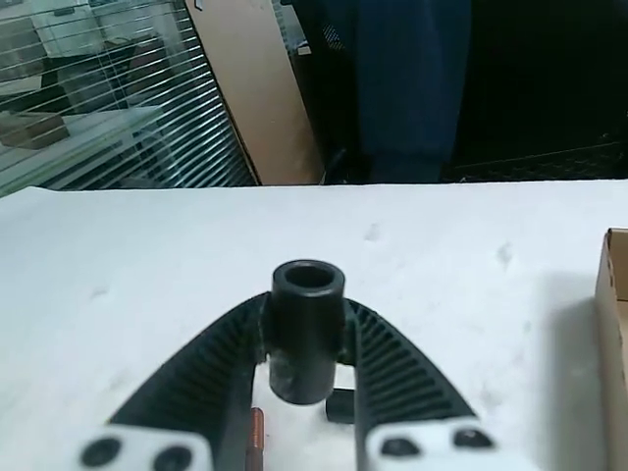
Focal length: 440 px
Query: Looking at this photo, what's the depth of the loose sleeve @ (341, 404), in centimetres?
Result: 22.2 cm.
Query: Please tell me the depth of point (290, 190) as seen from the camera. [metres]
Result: 0.423 m.
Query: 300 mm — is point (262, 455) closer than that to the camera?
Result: Yes.
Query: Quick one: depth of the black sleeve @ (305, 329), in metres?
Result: 0.119 m.
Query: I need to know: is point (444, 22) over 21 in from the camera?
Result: No.
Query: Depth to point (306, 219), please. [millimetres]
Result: 379 mm.
